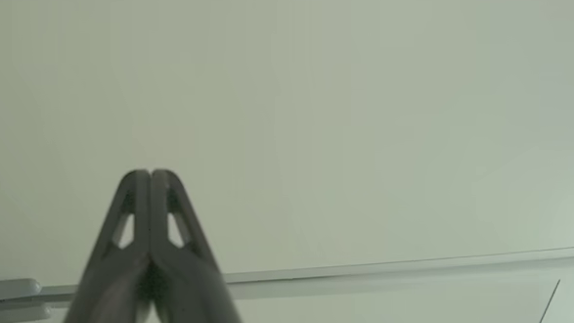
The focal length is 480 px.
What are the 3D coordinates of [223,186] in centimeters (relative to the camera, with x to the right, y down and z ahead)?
(-10.2, 4.0, 77.7)

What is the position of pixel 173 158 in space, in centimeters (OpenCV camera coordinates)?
(-17.2, -0.6, 72.1)

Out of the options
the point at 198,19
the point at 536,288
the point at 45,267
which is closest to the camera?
the point at 198,19

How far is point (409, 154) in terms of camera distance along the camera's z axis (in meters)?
0.815

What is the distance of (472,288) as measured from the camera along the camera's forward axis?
3.414ft

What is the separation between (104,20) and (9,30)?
12.7cm

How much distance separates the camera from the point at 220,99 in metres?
0.684

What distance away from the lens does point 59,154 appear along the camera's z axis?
67.4 cm

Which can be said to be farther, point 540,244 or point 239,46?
point 540,244

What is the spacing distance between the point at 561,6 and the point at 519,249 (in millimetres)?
462

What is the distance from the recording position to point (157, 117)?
677 millimetres

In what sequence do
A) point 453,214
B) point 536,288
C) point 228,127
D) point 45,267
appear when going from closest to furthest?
point 228,127, point 45,267, point 453,214, point 536,288

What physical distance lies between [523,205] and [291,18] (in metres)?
0.548

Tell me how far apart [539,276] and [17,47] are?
101.1cm

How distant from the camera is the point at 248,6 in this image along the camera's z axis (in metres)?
0.618

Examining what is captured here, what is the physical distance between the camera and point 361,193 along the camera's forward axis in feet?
2.765

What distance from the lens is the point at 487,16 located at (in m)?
0.704

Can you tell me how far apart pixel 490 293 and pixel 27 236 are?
34.94 inches

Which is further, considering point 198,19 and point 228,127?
point 228,127

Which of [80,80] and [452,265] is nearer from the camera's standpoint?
[80,80]

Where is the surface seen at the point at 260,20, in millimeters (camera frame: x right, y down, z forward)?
(-35, -184, 631)

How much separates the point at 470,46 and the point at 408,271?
1.441ft

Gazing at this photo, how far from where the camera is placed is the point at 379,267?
0.960 metres
